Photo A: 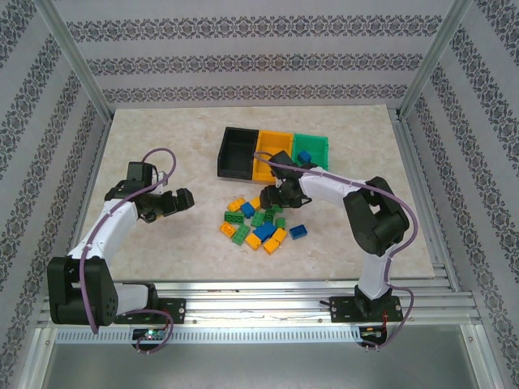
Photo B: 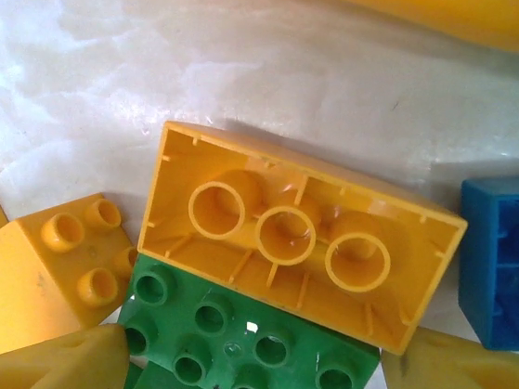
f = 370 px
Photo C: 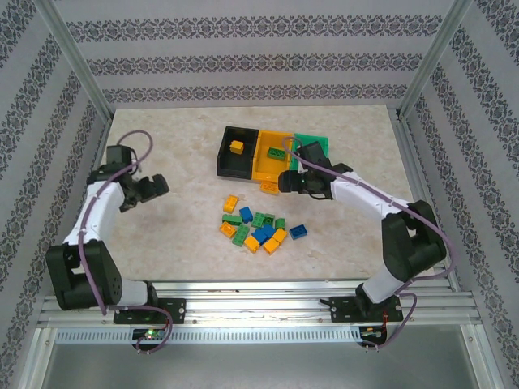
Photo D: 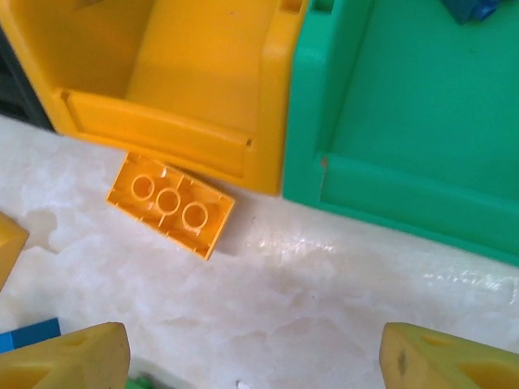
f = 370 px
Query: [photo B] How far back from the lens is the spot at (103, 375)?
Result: About 7.8 centimetres
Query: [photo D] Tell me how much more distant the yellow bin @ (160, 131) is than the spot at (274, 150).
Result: About 2.3 centimetres
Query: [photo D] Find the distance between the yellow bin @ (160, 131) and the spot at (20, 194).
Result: About 13.2 centimetres
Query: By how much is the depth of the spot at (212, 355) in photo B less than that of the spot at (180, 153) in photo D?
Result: 7.1 centimetres
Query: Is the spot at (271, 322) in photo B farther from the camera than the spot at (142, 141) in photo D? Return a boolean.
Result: False
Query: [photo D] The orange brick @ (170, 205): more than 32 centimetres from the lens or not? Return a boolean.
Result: False
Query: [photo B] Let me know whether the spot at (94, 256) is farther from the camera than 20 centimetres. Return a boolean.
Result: False
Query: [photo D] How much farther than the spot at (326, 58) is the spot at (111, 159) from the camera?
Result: About 10.6 centimetres
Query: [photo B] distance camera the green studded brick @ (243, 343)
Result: About 9.0 centimetres
